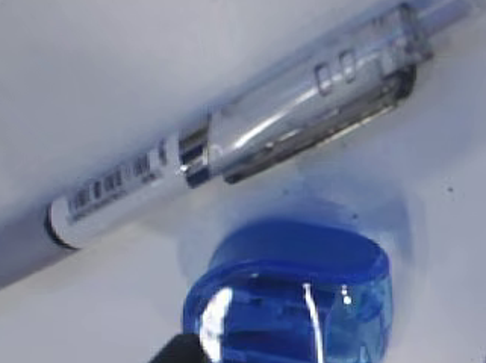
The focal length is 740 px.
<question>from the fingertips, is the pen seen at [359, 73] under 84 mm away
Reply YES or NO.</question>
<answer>YES</answer>
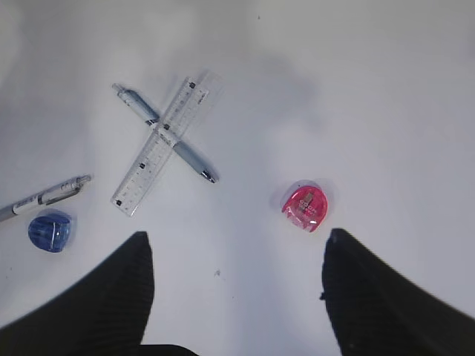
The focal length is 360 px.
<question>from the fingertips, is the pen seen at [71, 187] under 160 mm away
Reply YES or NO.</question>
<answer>NO</answer>
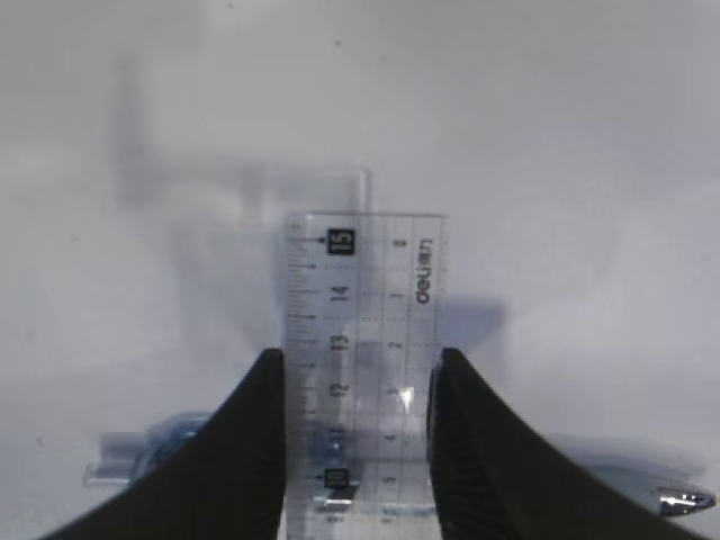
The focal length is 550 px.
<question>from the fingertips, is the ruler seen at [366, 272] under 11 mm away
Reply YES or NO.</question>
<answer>NO</answer>
